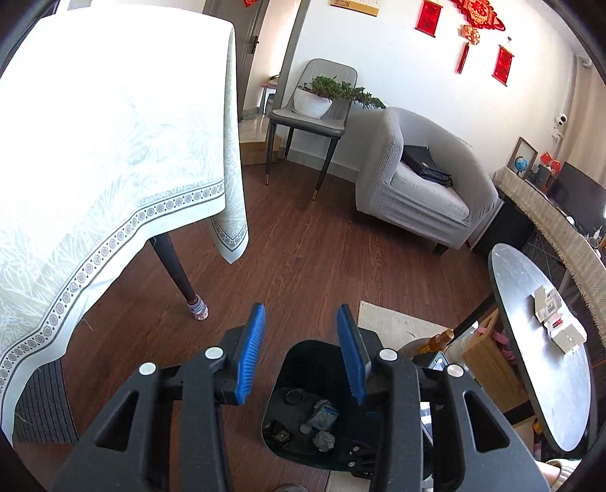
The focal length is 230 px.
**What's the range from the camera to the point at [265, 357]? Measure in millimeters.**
about 615 mm

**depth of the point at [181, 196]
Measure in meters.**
about 0.270 m

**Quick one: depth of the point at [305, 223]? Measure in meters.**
about 1.136 m

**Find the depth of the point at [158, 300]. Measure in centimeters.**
about 64.6 cm

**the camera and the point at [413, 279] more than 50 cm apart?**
yes

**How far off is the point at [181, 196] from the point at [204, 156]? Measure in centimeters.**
about 6.0 cm

